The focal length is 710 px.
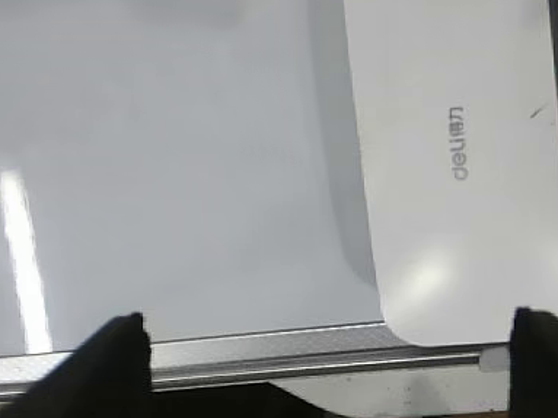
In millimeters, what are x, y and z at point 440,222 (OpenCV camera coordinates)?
(51, 4, 222)

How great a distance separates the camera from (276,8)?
0.835ft

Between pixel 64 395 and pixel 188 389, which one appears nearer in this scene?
pixel 64 395

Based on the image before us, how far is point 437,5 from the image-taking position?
0.709 feet

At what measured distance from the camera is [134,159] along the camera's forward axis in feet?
0.898

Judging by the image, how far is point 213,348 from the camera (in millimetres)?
275

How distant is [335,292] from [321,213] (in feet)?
0.098

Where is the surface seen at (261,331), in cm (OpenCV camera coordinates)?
(-0.7, 4.7, 27.3)

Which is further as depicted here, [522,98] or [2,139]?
[2,139]

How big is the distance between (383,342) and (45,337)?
5.24 inches

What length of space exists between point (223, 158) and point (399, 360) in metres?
0.098

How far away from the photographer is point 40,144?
280mm

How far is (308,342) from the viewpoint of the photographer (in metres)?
0.266

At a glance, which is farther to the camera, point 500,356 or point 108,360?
point 500,356

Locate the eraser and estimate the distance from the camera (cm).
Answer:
(461, 127), 21.6 cm

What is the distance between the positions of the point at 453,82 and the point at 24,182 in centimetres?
16.8

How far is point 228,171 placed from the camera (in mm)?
267

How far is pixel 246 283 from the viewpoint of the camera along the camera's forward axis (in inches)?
10.69
